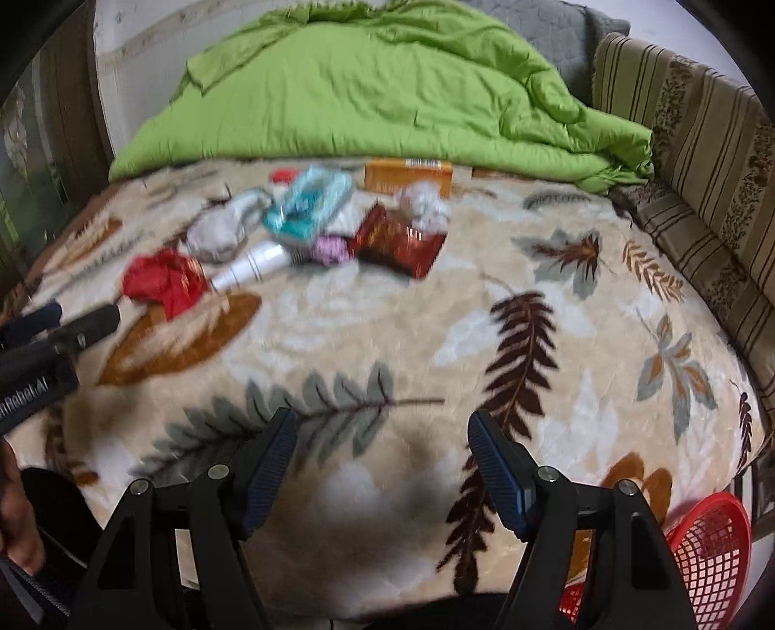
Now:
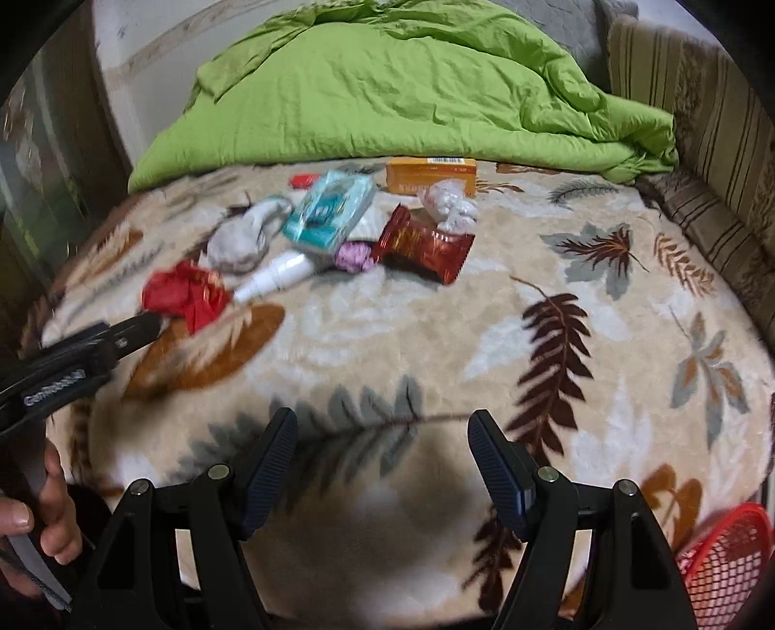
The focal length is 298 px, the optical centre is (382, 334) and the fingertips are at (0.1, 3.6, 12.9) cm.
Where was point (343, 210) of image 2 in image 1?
[322, 204]
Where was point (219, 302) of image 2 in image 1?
[198, 289]
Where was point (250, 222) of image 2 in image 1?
[231, 213]
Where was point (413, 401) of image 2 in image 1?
[384, 386]
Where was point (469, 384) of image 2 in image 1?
[438, 371]
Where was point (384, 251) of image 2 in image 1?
[359, 246]
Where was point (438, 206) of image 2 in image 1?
[413, 206]
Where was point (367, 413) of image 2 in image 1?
[341, 396]
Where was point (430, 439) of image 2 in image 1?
[401, 421]
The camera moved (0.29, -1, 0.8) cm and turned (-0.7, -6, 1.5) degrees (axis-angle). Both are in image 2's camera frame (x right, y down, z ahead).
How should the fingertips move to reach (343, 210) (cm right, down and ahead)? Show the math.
In image 1: (322, 204)
Lens distortion: small
Corrected for the turn = (322, 204) rotated by (0.7, 6, -1.5) degrees = (350, 203)
Shift in x = 350 − 343 = 7 px, too small to triangulate
Depth by eye ≈ 21.4 cm
Right of the camera ≈ -3.0 cm
Down from the camera ≈ -9.6 cm
From the fingertips = (right, down, depth) − fingertips = (-3.0, -9.6, 21.4) − (0.1, 3.6, 12.9) = (-3.1, -13.2, 8.5) cm
Would the fingertips close on that exact spot? no
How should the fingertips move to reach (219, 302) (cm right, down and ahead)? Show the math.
In image 1: (198, 289)
Lens distortion: too large to triangulate
Depth by eye ≈ 22.4 cm
Right of the camera ≈ -13.8 cm
Down from the camera ≈ -2.8 cm
From the fingertips = (right, down, depth) − fingertips = (-13.8, -2.8, 22.4) − (0.1, 3.6, 12.9) = (-13.9, -6.4, 9.5) cm
Would the fingertips close on that exact spot? no
